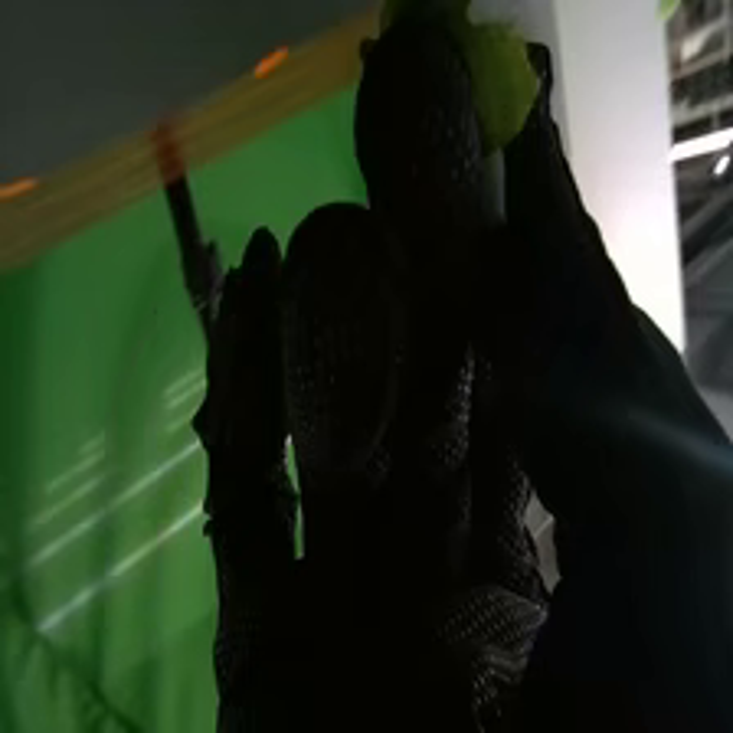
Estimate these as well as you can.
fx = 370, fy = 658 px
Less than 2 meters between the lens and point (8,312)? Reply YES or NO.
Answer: YES
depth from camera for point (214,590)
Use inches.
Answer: 49.5 inches
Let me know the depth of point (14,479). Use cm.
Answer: 102.9 centimeters
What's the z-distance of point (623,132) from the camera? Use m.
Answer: 2.051 meters
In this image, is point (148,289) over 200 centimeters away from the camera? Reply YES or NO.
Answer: NO
